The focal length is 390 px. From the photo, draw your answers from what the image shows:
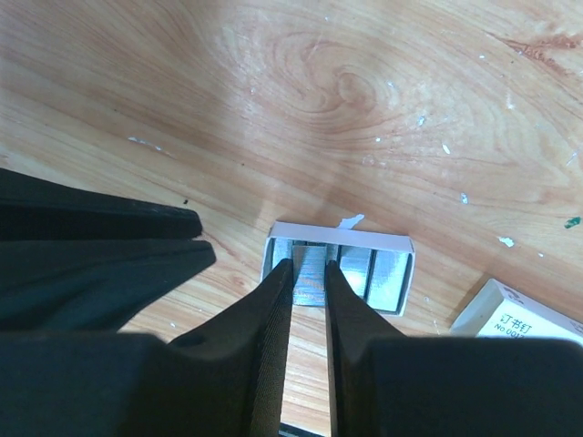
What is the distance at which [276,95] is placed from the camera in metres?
0.138

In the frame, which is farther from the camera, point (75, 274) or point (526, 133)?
point (526, 133)

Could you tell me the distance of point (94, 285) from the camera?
0.335 feet

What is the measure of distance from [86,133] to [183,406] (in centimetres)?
13.8

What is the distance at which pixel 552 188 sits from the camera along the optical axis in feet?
0.453

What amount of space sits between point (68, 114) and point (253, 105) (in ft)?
0.229

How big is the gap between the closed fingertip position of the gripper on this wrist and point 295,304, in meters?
0.022

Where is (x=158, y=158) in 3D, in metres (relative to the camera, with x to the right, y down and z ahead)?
(-0.050, -0.023, 0.154)

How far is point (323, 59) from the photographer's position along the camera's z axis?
131mm

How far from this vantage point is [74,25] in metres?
0.138

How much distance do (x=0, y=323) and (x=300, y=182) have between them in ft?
0.319

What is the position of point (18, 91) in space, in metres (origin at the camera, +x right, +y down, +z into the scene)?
(-0.099, -0.046, 0.150)

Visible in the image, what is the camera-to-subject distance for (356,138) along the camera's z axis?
0.140m

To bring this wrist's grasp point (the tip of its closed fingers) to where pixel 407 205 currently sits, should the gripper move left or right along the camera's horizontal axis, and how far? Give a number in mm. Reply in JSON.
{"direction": "right", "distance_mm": 38}

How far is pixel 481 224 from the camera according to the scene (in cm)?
14.7

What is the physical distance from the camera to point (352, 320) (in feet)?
0.288

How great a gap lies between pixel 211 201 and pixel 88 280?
6.5cm

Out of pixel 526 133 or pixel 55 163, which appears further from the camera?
pixel 55 163

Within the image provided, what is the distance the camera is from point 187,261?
0.403 ft

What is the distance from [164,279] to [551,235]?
0.143 m

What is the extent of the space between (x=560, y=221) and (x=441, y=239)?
0.046m

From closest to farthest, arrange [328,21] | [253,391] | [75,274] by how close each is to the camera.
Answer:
1. [253,391]
2. [75,274]
3. [328,21]

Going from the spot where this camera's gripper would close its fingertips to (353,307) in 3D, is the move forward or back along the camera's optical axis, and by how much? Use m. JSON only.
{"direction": "back", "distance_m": 0.053}

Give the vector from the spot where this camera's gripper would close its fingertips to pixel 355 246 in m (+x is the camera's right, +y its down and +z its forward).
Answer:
(0.018, -0.008, -0.002)

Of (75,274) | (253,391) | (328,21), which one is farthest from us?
(328,21)

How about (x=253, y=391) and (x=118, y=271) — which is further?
(x=118, y=271)

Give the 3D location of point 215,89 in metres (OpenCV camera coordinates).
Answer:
(-0.026, -0.045, 0.140)
